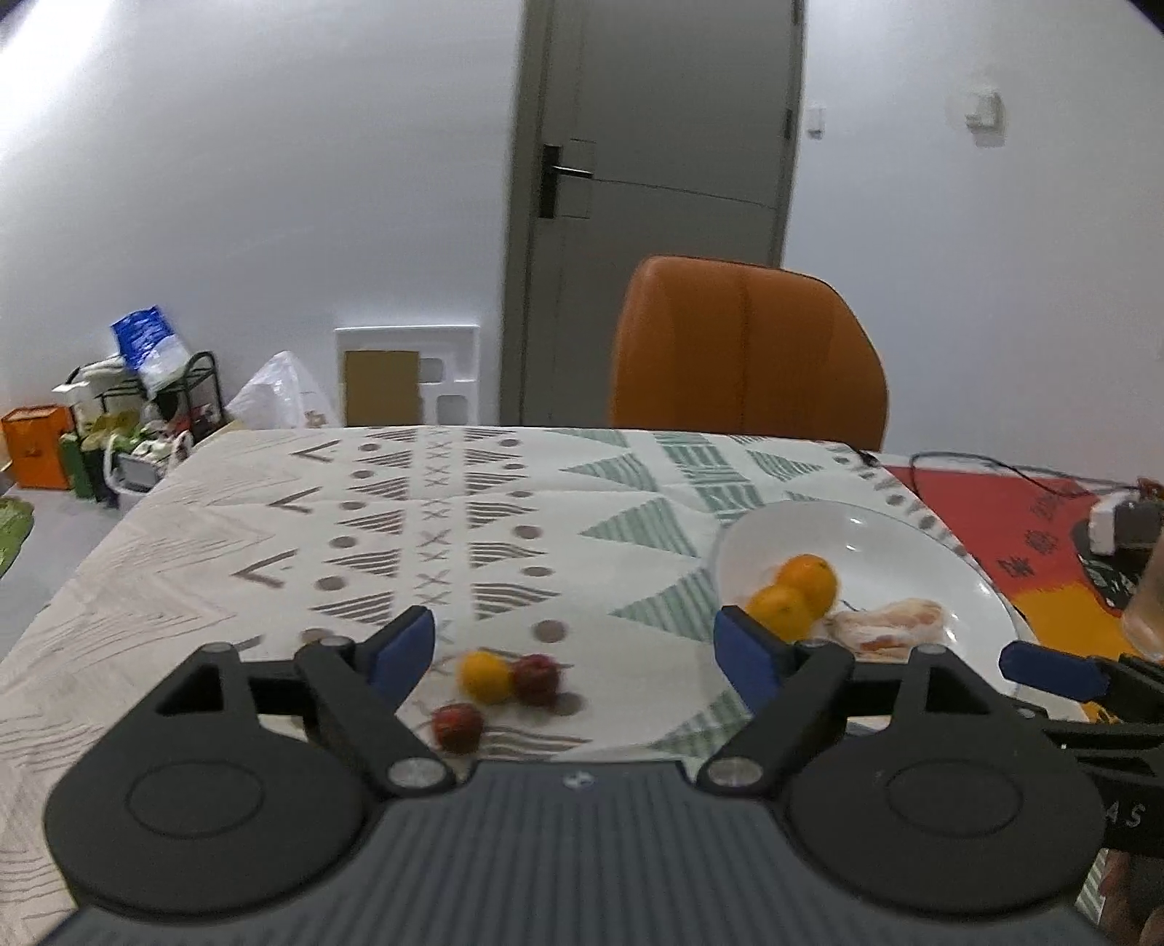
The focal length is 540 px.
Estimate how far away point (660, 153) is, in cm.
142.3
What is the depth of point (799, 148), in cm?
139.9
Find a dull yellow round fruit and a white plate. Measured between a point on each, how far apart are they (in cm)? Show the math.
Dull yellow round fruit: pixel (482, 674), depth ≈ 24.1 cm
White plate: pixel (882, 563), depth ≈ 33.9 cm
Gap across the image ≈ 26.4 cm
Depth gap = 33.9 − 24.1 = 9.8 cm
Straight-line distance = √(gap across the image² + depth gap²) = √(26.4² + 9.8²) = 28.2 cm
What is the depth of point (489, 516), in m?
0.379
